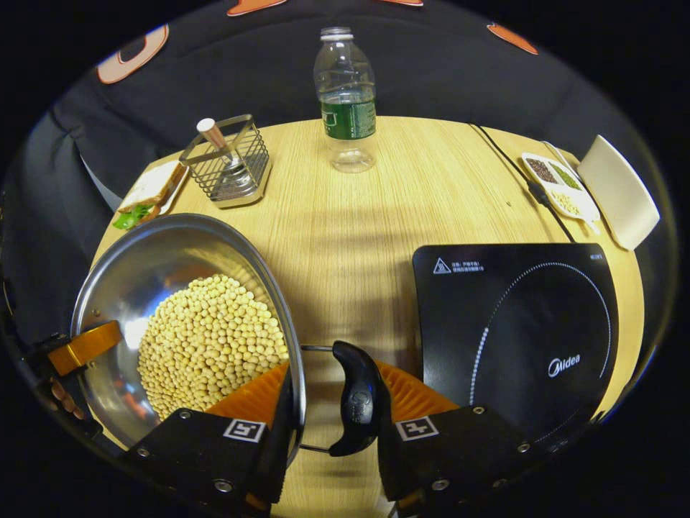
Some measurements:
Roughly how far is the spot at 260,245 from the black induction cooktop seen at 514,324 in the actual scene? Use millimeters.
254

Who's closer to the camera, the spot at 314,111 or the spot at 353,130?
spot at 353,130

Find a pot and give the pixel.
154,267

Give a pixel on the wooden table, and its distance along the optical axis in millimeters.
369,216, 247 millimeters

Estimate how far from the lens the plastic bottle is. Use millimeters.
180

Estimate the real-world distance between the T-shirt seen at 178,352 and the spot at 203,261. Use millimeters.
Not in this picture.

What's the distance to the spot at 443,229 from the camera position? Use millimeters.
233

